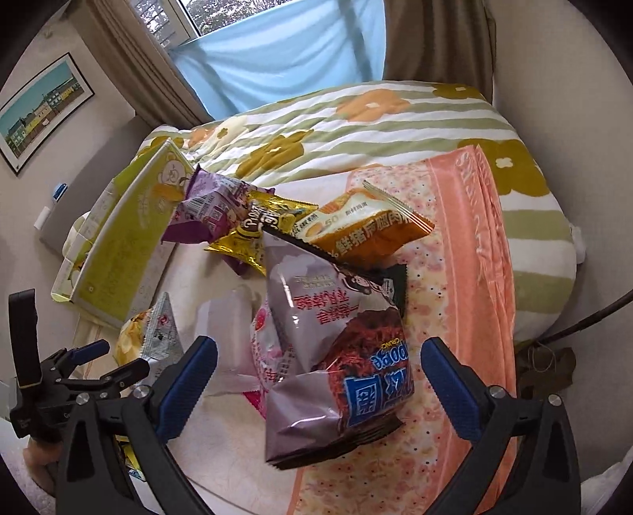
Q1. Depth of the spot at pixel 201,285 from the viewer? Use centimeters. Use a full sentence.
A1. The spot at pixel 201,285 appears at a camera distance of 25.1 cm.

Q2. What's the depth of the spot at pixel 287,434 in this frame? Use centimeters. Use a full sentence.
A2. Relative to the camera, the spot at pixel 287,434 sits at a depth of 7.3 cm.

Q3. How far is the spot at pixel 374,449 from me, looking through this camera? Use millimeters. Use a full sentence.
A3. The spot at pixel 374,449 lies at roughly 127 mm from the camera.

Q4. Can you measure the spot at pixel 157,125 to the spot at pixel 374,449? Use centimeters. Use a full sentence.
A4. The straight-line distance between the spot at pixel 157,125 and the spot at pixel 374,449 is 168.4 cm.

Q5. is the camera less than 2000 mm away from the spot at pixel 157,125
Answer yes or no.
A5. yes

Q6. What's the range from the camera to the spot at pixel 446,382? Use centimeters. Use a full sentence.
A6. Looking through the camera, the spot at pixel 446,382 is about 7.8 cm away.

